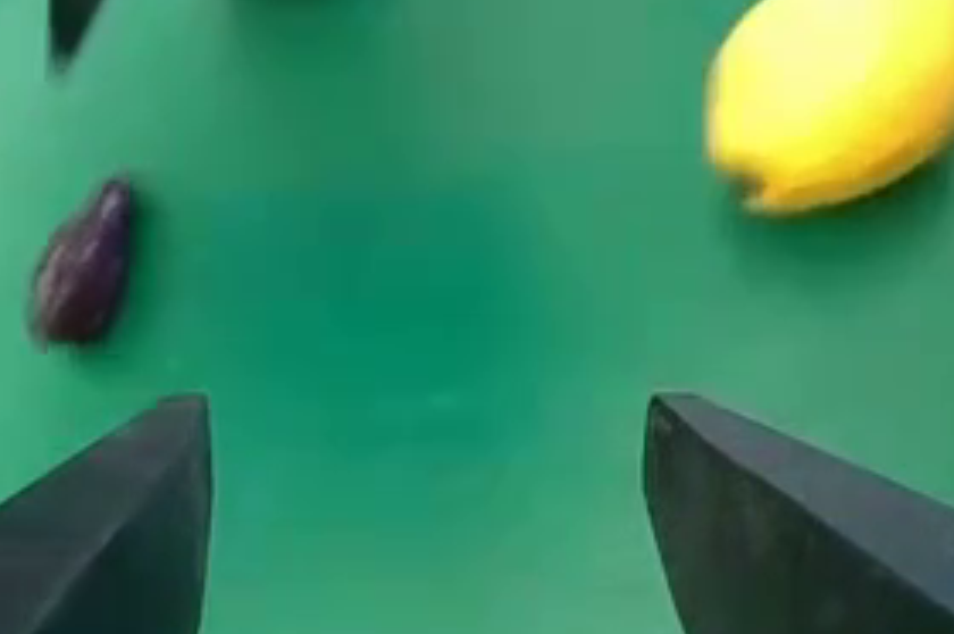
distance from camera to the dark purple eggplant?
=> Estimated at 307 mm.
width check, the dark purple eggplant vs 12 mm: is it wider
=> yes
How far back from the lens is the yellow fruit at (853, 59)?
=> It's roughly 232 mm from the lens.
